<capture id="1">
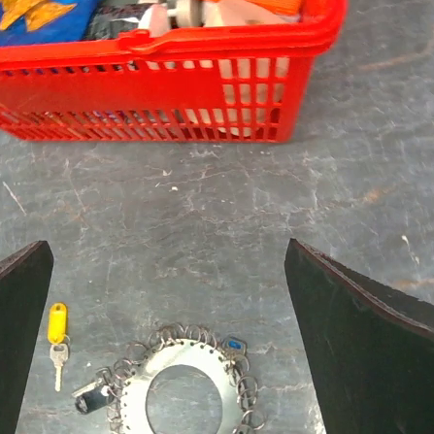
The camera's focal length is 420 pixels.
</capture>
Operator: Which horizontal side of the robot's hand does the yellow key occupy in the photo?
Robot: Left.
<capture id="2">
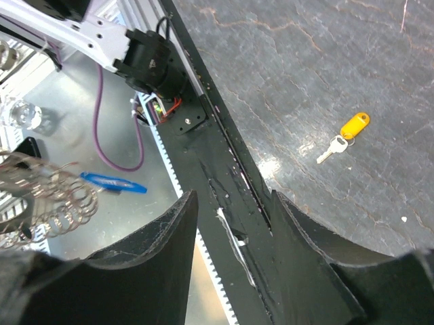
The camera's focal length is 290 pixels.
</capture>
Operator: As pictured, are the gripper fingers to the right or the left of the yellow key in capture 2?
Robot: Left.
